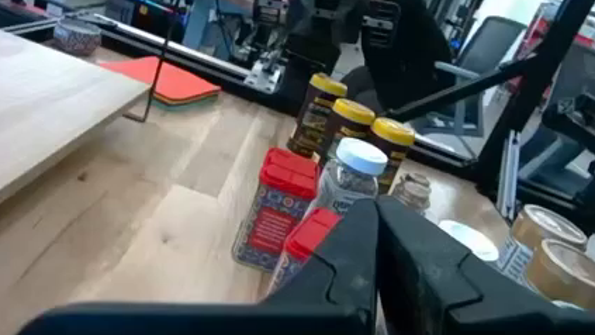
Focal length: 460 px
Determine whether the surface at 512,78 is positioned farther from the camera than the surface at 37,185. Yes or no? Yes.
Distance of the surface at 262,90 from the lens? Around 73.5 cm.
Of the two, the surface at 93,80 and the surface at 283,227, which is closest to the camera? The surface at 283,227.
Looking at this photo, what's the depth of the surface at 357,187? Around 39.4 cm.
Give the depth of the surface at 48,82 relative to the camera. Around 44.4 cm.
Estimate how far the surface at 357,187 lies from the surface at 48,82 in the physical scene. Around 31.0 cm.
